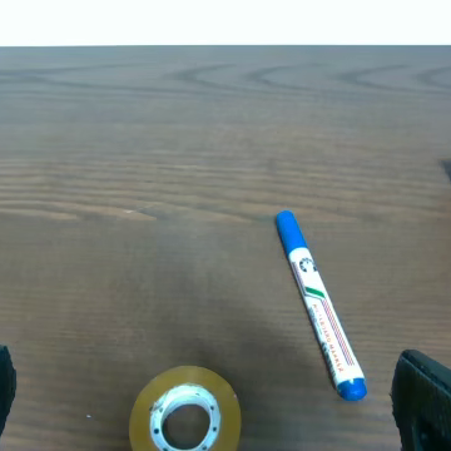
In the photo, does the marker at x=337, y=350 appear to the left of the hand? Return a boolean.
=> false
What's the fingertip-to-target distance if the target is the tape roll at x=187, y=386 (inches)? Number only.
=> 5.1
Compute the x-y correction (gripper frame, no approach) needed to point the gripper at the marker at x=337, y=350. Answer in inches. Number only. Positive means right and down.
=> (3.1, 3.6)
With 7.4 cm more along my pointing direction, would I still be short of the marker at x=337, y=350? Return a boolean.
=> true
